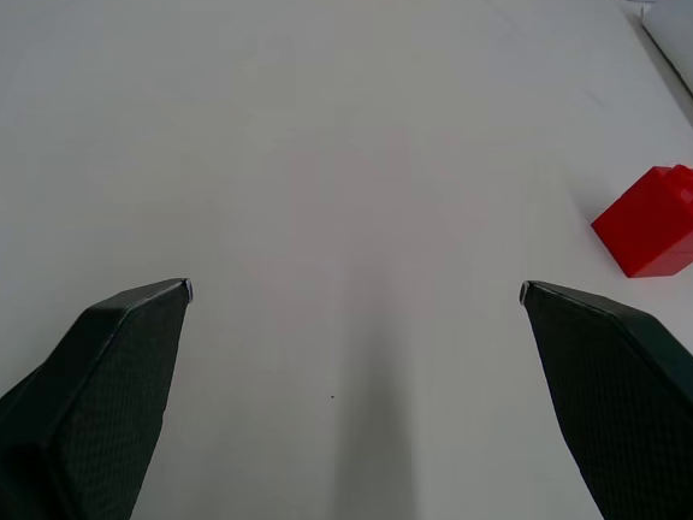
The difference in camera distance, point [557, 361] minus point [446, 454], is -43 millimeters.
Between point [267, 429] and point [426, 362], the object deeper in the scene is point [426, 362].
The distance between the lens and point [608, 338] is 73 millimeters.
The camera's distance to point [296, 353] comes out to 137 millimeters.
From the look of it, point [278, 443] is 118 millimeters from the camera.
